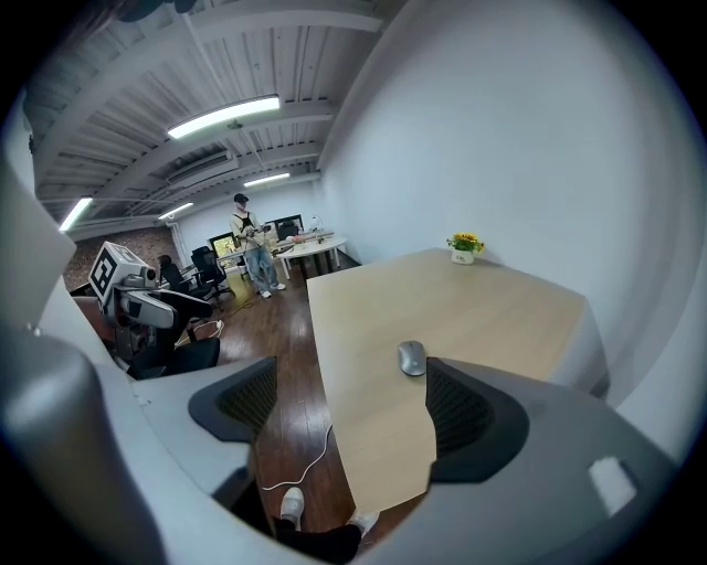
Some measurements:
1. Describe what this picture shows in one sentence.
A wide-angle view of an office with dark wooden flooring, where gripper jaws are beside a light wooden table holding a computer mouse and a small pot of yellow flowers, and a person in a cap stands in the background.
2. Roughly how far is the person at (256, 257) from the mouse at (411, 356) in the actual scene, in m?
approximately 3.05 meters
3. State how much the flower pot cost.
Can't tell from the photo.
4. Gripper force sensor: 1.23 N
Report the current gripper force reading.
1.23 N
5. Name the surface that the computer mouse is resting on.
The light wooden table.
